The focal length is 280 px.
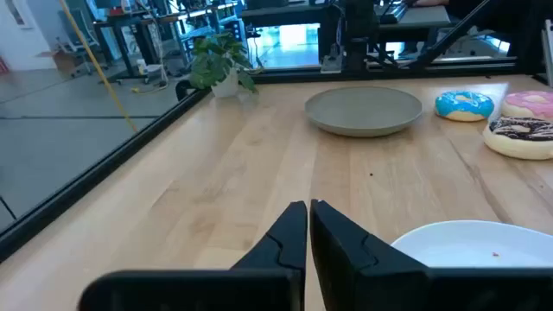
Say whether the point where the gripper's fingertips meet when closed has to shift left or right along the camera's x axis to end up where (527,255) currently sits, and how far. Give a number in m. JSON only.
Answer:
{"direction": "right", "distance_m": 0.190}

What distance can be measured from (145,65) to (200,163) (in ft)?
11.794

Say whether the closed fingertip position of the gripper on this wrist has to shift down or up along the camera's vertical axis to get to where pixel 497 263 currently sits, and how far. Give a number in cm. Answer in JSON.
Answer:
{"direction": "down", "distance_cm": 6.5}

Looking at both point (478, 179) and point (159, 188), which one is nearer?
point (478, 179)

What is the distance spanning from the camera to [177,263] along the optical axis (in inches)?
10.49

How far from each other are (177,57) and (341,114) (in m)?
3.644

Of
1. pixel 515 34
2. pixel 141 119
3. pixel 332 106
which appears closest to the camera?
pixel 332 106

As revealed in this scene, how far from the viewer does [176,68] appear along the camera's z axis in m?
3.548

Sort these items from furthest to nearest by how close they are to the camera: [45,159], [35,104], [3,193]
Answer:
[35,104] > [45,159] > [3,193]

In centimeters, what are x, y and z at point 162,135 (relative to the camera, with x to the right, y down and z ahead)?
(-21.8, -4.3, 52.2)

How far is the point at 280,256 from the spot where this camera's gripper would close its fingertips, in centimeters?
4.8

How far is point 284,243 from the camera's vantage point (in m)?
0.069

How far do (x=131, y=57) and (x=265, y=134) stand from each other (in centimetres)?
374.2

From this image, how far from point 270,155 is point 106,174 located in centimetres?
24.7

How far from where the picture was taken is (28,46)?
13.483 feet

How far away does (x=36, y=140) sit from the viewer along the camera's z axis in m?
2.401

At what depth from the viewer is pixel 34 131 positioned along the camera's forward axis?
100.98 inches

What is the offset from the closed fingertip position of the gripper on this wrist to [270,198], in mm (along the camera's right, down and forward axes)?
(-20, 28, 223)

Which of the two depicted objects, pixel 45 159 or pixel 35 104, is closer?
pixel 45 159

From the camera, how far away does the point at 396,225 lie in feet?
0.907

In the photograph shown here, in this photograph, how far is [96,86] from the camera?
148.00 inches

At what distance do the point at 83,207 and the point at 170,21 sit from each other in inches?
140.52

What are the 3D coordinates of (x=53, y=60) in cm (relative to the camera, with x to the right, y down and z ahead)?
(-341.3, -148.8, 418.1)

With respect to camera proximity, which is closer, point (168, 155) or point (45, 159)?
point (168, 155)

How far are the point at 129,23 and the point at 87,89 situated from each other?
113.6 cm

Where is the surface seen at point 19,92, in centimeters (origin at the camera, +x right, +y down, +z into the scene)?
(-337.3, -86.4, 360.0)

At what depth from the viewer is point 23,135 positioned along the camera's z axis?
8.292 feet
